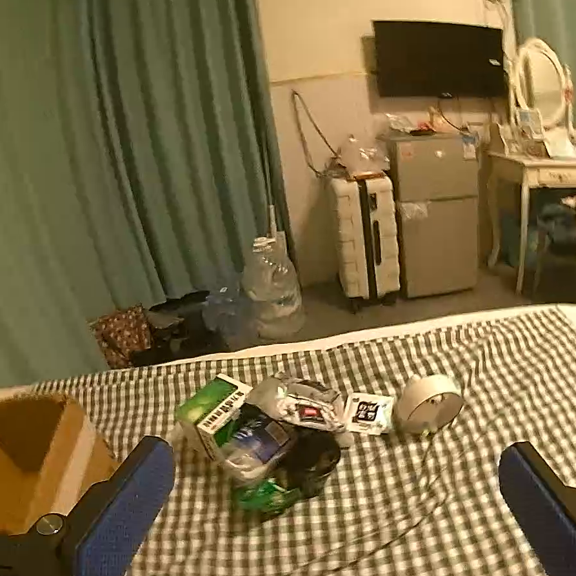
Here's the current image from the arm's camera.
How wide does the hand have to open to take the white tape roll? around 0.086 meters
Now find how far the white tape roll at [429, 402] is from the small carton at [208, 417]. around 0.270 meters
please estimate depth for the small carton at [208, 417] around 0.457 meters
